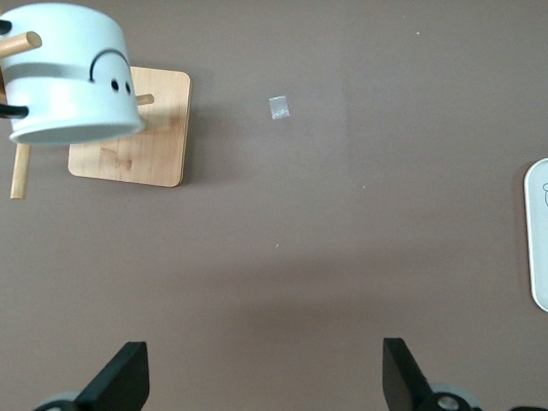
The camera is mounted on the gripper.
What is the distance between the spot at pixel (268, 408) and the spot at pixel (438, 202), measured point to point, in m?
0.383 m

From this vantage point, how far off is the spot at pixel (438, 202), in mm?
546 mm

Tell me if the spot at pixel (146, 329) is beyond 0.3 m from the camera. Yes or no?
yes

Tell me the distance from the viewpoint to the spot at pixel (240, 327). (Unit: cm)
57.7 cm

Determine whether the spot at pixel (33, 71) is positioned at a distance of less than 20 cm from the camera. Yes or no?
no

